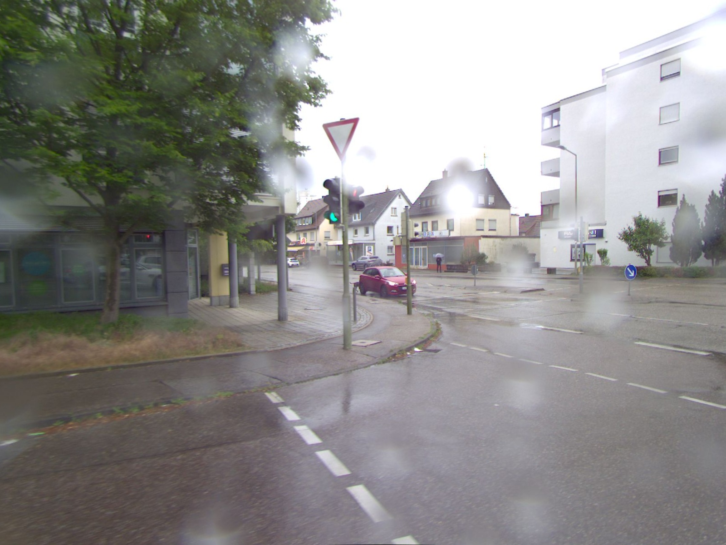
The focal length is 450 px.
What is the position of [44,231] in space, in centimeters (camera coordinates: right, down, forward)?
(-700, -86, 1024)

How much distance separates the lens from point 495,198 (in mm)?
50361

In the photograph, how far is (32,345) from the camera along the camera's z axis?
6451 mm

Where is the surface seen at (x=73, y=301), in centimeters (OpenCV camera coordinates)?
(-661, 65, 1059)

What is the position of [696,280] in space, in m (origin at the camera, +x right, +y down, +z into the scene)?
(17.78, 0.40, 22.91)

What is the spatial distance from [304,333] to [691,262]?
29.4 metres

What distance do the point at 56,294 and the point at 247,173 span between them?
5.08 metres

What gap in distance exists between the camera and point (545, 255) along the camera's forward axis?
3831 centimetres

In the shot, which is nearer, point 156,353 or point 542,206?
point 156,353

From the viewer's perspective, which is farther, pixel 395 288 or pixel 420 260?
pixel 420 260

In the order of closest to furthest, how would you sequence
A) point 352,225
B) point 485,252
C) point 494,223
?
point 485,252 → point 494,223 → point 352,225

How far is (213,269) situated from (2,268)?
7.21 metres

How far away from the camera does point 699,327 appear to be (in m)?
10.6

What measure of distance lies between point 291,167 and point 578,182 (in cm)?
3491

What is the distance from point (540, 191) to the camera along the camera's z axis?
41769 millimetres

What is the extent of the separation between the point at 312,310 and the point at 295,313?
81 cm

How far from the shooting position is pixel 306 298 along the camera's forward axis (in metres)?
19.7

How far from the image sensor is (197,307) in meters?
15.5

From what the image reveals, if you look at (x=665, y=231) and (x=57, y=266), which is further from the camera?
(x=665, y=231)

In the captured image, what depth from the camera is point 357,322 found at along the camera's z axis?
1203 centimetres

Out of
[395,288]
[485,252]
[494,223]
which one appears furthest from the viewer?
[494,223]

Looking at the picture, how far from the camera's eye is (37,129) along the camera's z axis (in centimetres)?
615

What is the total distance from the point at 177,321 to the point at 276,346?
2.31m
